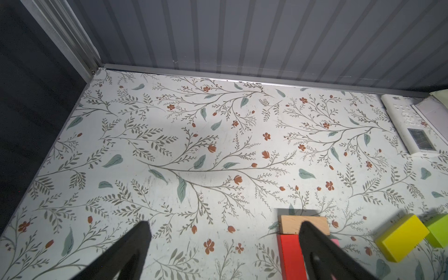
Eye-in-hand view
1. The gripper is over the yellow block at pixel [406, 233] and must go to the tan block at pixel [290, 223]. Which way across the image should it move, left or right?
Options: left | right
left
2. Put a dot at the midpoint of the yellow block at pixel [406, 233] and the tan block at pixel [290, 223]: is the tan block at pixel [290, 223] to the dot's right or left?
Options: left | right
left
